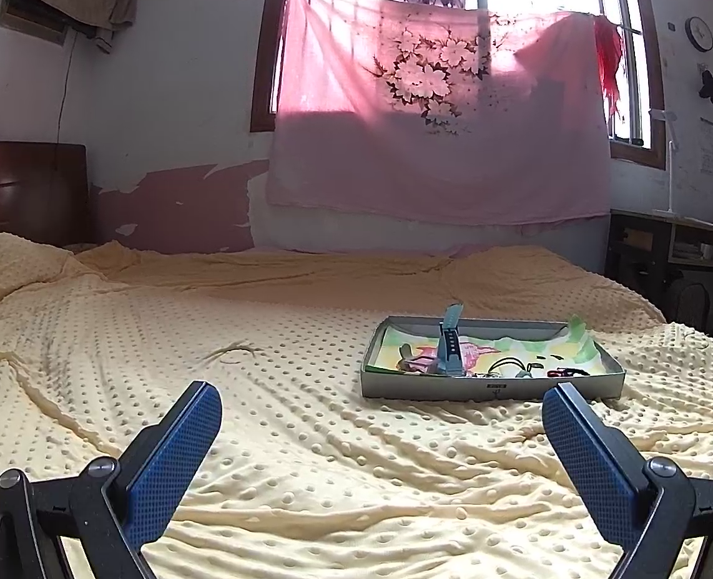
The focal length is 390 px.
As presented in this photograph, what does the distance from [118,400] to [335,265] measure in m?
0.987

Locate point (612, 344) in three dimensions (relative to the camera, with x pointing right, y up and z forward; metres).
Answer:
(0.428, -0.097, 0.540)

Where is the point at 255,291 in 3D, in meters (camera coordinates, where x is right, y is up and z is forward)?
(-0.296, -0.006, 1.103)

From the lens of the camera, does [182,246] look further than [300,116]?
Yes

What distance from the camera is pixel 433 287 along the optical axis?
3.837 feet

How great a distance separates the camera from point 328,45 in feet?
4.230

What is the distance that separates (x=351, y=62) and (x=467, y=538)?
1.507 metres

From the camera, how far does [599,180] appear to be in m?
1.247

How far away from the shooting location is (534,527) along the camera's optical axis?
229 millimetres

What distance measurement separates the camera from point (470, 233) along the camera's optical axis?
138.8cm

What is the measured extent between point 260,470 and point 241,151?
53.74 inches

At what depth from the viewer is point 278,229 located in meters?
1.469

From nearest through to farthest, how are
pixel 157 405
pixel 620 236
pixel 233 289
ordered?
pixel 157 405, pixel 233 289, pixel 620 236

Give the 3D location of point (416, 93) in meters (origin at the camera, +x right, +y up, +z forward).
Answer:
(0.215, 0.733, 1.297)

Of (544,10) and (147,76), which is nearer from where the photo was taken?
(544,10)

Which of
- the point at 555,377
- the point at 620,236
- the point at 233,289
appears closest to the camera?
the point at 555,377

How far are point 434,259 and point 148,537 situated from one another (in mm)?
1324

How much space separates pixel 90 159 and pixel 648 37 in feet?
8.863

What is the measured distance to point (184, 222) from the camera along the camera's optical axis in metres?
1.497

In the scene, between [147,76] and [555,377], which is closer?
[555,377]

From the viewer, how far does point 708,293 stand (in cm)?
97.3

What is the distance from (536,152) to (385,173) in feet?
1.926

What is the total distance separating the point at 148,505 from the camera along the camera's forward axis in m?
0.066
